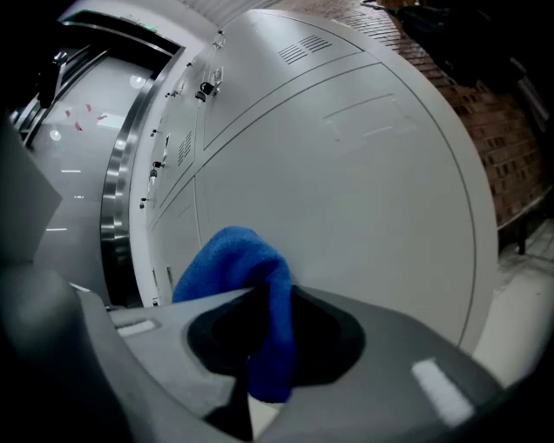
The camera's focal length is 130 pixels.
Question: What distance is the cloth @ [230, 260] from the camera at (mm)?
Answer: 98 mm.

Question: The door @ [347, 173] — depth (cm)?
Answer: 8.9 cm.

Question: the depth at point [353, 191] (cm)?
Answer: 8.8 cm.

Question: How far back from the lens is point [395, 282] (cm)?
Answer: 7.2 cm.

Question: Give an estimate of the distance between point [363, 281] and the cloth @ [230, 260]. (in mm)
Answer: 104 mm.

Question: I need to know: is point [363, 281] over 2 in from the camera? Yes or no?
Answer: Yes.

